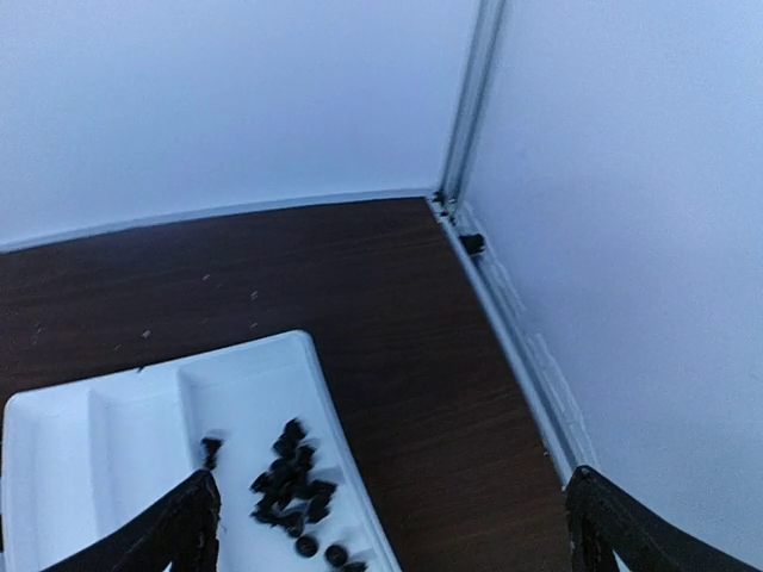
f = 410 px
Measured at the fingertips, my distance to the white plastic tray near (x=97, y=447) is 0.28 meters.
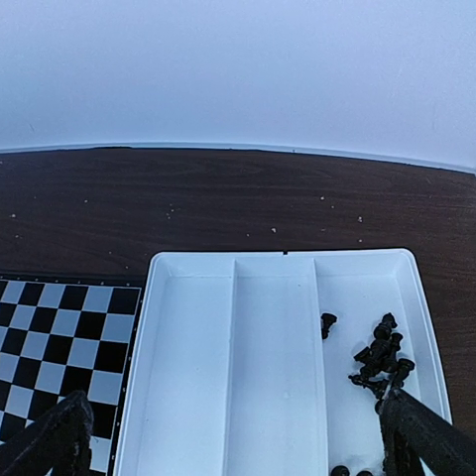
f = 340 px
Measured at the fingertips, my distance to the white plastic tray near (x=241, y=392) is 0.21 meters.
